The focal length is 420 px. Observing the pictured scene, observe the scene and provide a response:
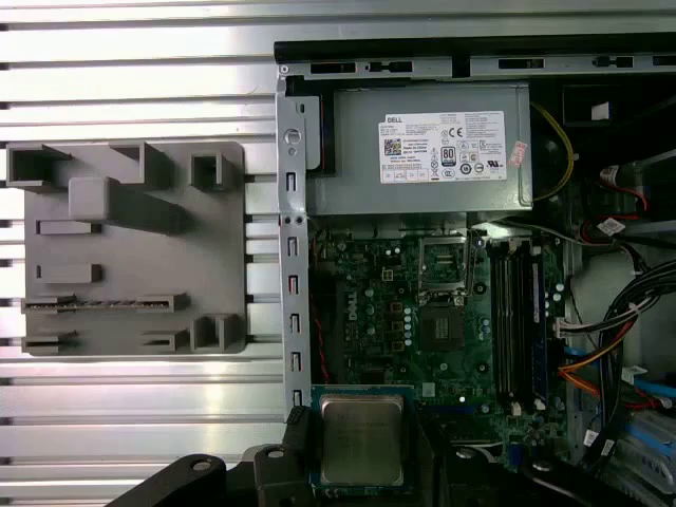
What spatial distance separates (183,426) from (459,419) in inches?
10.61

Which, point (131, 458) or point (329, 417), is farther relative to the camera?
point (131, 458)

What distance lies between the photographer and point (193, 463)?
0.336 feet

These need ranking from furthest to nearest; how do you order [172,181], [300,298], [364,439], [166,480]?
[172,181] → [300,298] → [364,439] → [166,480]

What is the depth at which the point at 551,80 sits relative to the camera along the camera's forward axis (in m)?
0.27

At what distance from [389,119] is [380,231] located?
15.4cm

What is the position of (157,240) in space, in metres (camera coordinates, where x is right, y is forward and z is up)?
(-0.179, 0.412, 0.018)

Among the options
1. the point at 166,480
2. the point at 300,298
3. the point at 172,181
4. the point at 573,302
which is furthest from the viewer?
the point at 172,181

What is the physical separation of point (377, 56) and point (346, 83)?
0.02 metres

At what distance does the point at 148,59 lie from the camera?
427 millimetres

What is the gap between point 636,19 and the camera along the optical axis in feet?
1.39

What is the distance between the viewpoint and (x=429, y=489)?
11.6cm

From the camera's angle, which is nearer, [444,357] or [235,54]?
[444,357]

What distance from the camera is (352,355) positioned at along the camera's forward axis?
15.65 inches

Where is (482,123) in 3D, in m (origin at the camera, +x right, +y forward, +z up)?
(0.090, 0.259, 0.085)

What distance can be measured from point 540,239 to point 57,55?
0.52m

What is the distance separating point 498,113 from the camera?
0.26 meters

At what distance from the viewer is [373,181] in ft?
0.84

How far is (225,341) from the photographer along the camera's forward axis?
1.263 ft

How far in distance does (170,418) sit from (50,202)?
0.812 feet

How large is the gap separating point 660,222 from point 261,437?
38.9 centimetres

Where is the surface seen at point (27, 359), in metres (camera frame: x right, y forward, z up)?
(-0.313, 0.416, -0.102)

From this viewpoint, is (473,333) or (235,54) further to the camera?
(235,54)
